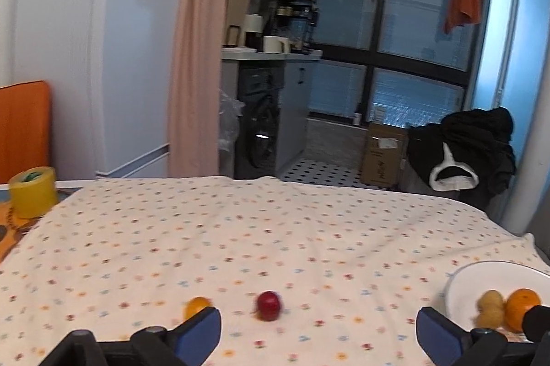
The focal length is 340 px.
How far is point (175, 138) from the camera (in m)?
1.125
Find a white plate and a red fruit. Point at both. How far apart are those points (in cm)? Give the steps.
White plate: at (498, 278), depth: about 33.5 cm
Red fruit: at (270, 305), depth: about 27.8 cm
Offset in the image plane: about 23.6 cm
Depth offset = 33.5 - 27.8 = 5.7 cm
Distance = sqrt(offset in the image plane^2 + depth offset^2) = sqrt(23.6^2 + 5.7^2) = 24.3 cm
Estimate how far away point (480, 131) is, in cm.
112.5
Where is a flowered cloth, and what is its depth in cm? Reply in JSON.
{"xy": [241, 236], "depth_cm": 39.3}
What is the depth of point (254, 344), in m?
0.259
